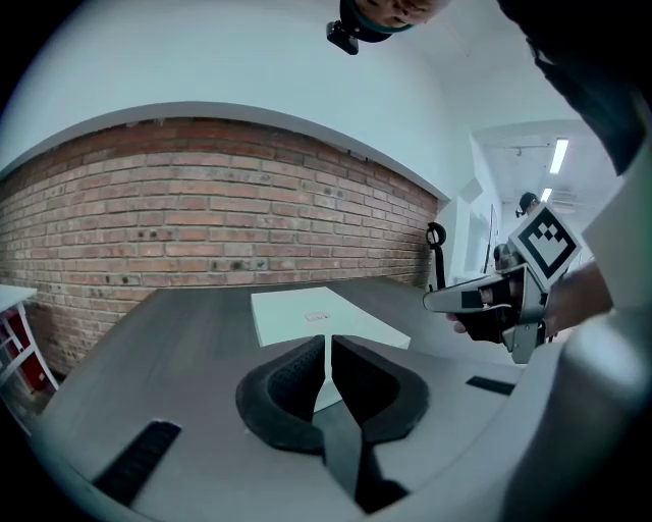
Input: Tell me the distance from the viewpoint to the board near (305, 310).
Output: 13.2 inches
Input: Between pixel (206, 310) and pixel (301, 285), what's closest to the camera?
Output: Pixel (206, 310)
Input: How far back from the lens is pixel (307, 237)?
Output: 27.2 inches
Input: Which is closest to the camera between pixel (266, 337) and pixel (408, 296)?
Output: Pixel (266, 337)
Input: What's the z-distance of pixel (387, 173) from the camera?
Output: 33.8 inches
